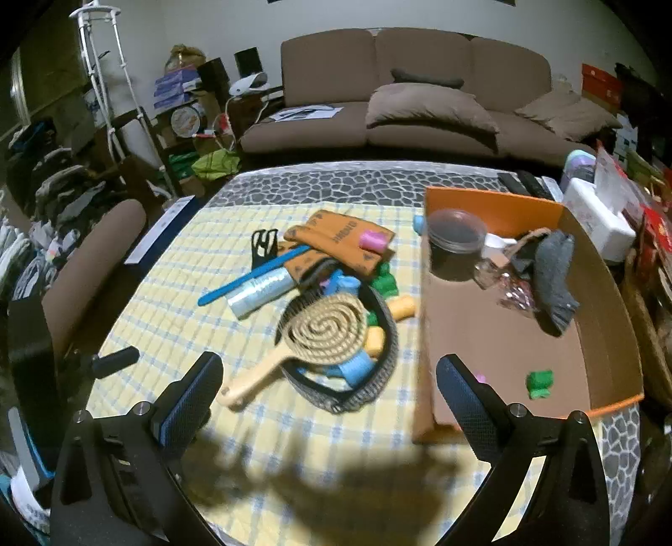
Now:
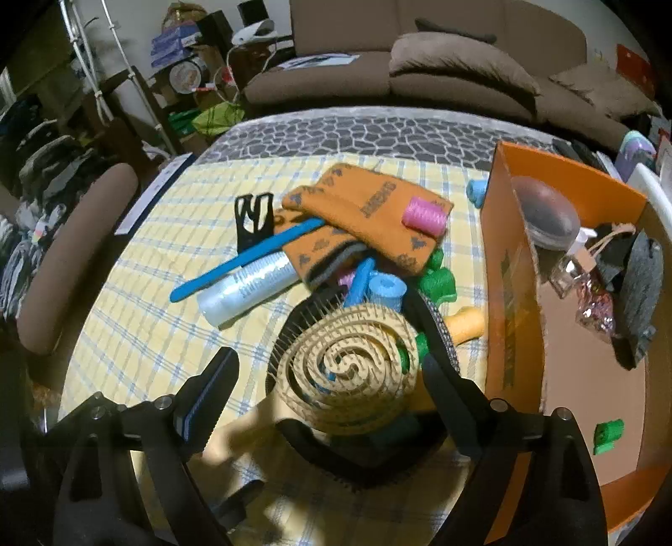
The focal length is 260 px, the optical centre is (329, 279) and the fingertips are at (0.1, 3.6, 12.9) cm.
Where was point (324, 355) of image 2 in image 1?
[311, 322]
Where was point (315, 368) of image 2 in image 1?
[305, 329]
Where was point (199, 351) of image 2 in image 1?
[224, 335]
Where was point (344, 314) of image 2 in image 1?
[323, 300]
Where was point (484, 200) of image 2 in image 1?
[422, 229]
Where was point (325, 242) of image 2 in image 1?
[311, 259]
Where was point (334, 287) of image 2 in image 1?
[317, 287]
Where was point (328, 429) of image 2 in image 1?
[315, 364]
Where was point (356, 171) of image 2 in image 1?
[331, 215]
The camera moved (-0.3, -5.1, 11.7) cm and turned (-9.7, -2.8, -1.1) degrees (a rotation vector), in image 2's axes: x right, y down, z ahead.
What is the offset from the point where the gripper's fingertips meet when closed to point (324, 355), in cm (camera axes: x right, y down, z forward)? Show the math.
In image 1: (311, 322)
Lens distortion: small
With the camera's turn undone = (311, 322) rotated by (9.7, 2.8, 1.1) degrees = (324, 277)
Parallax in y = 277 - 355 = -78 px
Pixels from centre = 277 - 279 = -2 px
Depth = (focal length × move down - pixels from centre × move ahead) / parallax = (260 × (-5.1) - (-2) × 11.7) / (-78) = (-1326 - (-23.4)) / (-78) = -1302.6 / (-78) = 16.7 cm
Right of the camera ≈ -0.3 cm
Down from the camera ≈ 5.1 cm
From the fingertips = (right, down, depth) - fingertips = (-0.3, 5.1, 16.7) - (0.1, 3.6, 12.9) = (-0.4, 1.5, 3.8) cm
Between the fingers? no
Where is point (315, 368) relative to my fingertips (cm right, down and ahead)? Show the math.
In image 1: (305, 329)
Lens distortion: small
With the camera's turn undone = (305, 329) rotated by (9.7, 2.8, 1.1) degrees = (318, 284)
Parallax in y = 284 - 368 = -84 px
Pixels from centre = 284 - 279 = 5 px
Depth = (focal length × move down - pixels from centre × move ahead) / parallax = (260 × (-5.1) - 5 × 11.7) / (-84) = (-1326 - 58.5) / (-84) = -1384.5 / (-84) = 16.5 cm
Right of the camera ≈ -1.0 cm
Down from the camera ≈ 5.9 cm
From the fingertips = (right, down, depth) - fingertips = (-1.0, 5.9, 16.5) - (0.1, 3.6, 12.9) = (-1.1, 2.3, 3.6) cm
Between the fingers? no
